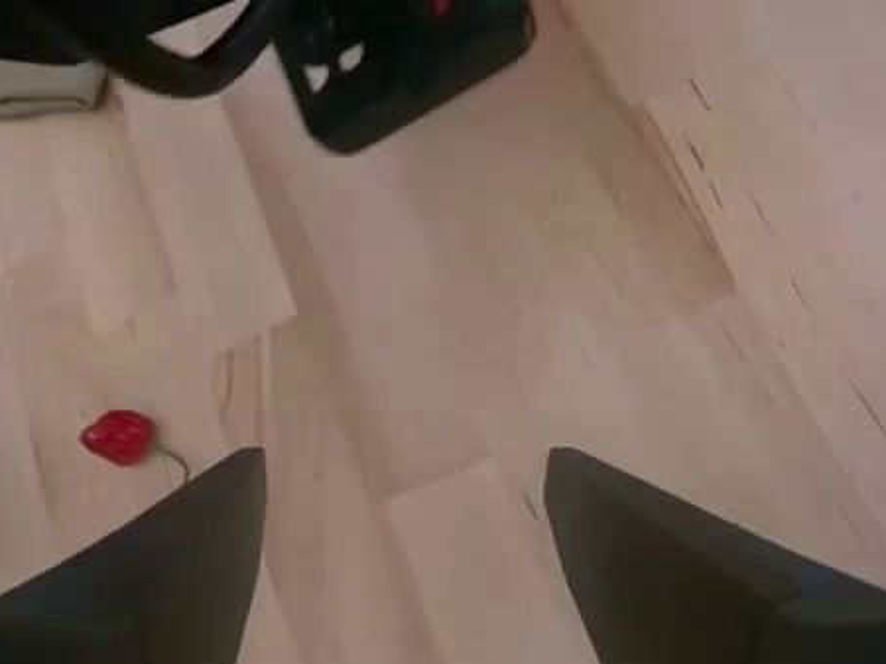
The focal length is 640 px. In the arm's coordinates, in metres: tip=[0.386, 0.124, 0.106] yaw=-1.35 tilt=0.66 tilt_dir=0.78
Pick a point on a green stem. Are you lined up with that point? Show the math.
Green stem: pixel (180, 462)
Spot straight below the gripper: (517, 475)
Gap right in the image ≈ -0.131 m
Gap up in the image ≈ 0.005 m
Image right, in the arm's axes = (cos(yaw), sin(yaw)) = (cos(-1.35), sin(-1.35)) = (0.219, -0.976)
Image up, in the arm's axes = (-sin(yaw), cos(yaw)) = (0.976, 0.219)
Move = gap right × image right + gap up × image up = -0.131 × (0.219, -0.976) + 0.005 × (0.976, 0.219) = (-0.024, 0.129) m
Goal = tip + move = (0.386, 0.124) + (-0.024, 0.129) = (0.362, 0.253) m
Length of the move = √((-0.024)² + 0.129²) = 0.131 m
Lined up (within 0.02 m)? 0.131 ≥ 0.02, so no
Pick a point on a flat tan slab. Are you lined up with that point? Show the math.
Flat tan slab: pixel (8, 81)
Spot straight below the gripper: (517, 475)
Gap right in the image ≈ -0.236 m
Gap up in the image ≈ 0.190 m
Image right, in the arm's axes = (cos(yaw), sin(yaw)) = (cos(-1.35), sin(-1.35)) = (0.219, -0.976)
Image up, in the arm's axes = (-sin(yaw), cos(yaw)) = (0.976, 0.219)
Move = gap right × image right + gap up × image up = -0.236 × (0.219, -0.976) + 0.190 × (0.976, 0.219) = (0.134, 0.272) m
Goal = tip + move = (0.386, 0.124) + (0.134, 0.272) = (0.520, 0.396) m
Length of the move = √(0.134² + 0.272²) = 0.303 m
Lined up (within 0.02 m)? 0.303 ≥ 0.02, so no
